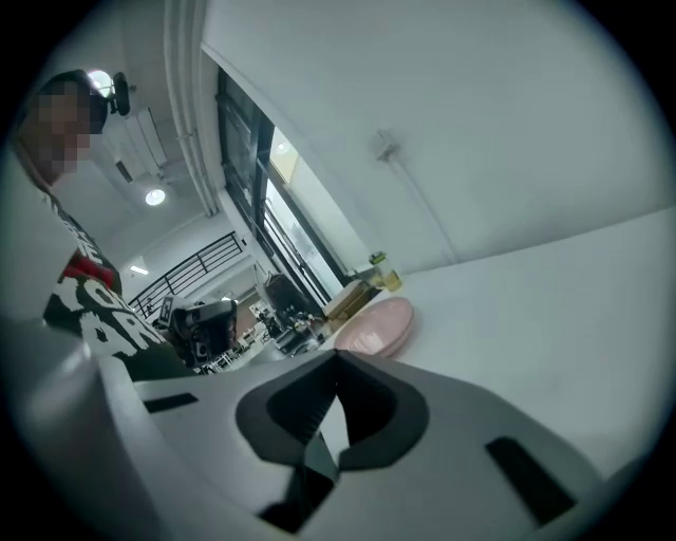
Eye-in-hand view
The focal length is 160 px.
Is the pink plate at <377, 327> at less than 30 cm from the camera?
Nope

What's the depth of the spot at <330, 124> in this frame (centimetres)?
53.9 cm, roughly.

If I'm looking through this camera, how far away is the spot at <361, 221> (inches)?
Close to 28.9 in.

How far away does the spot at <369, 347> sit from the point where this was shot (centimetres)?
I'd estimate 42.2 cm.

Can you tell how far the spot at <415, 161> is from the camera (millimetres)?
Roughly 433 mm.

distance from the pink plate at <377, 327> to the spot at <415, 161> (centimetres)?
Roughly 55.3 cm in a straight line.

